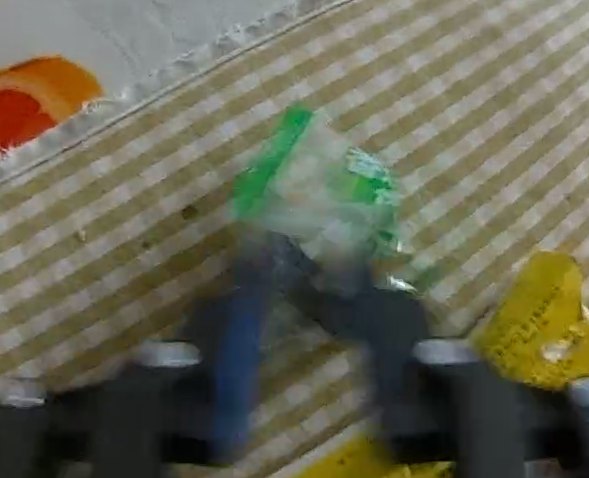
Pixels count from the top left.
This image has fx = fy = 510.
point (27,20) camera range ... 0.14 m.
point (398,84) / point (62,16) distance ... 0.11 m.
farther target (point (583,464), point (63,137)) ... Point (63,137).
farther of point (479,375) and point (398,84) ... Point (398,84).
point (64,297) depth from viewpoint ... 0.13 m.
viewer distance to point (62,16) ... 0.14 m.
